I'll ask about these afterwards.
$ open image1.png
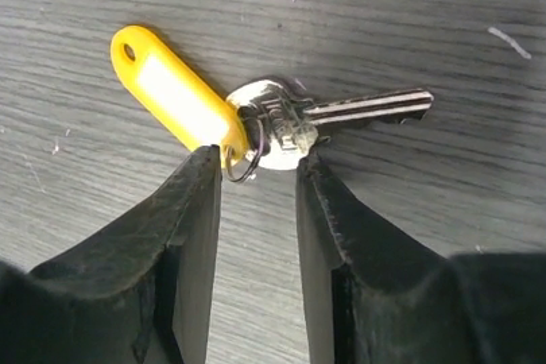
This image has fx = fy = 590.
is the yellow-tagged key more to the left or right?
Left
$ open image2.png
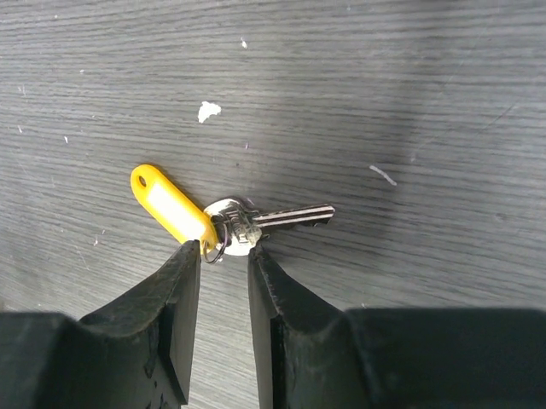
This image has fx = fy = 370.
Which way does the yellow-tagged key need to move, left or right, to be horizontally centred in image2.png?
Right
